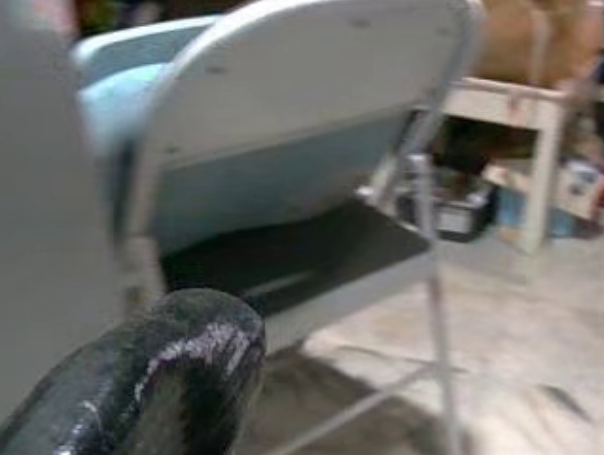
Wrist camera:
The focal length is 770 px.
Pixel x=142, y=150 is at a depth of 717 mm.
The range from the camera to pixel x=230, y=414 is 90 mm.
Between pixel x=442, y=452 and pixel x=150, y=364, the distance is 1159 mm.
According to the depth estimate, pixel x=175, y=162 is 754 mm from the camera.
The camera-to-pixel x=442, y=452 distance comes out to 1157 mm.
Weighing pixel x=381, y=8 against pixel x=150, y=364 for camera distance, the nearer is pixel x=150, y=364.
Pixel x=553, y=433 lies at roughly 1188 mm from the camera.
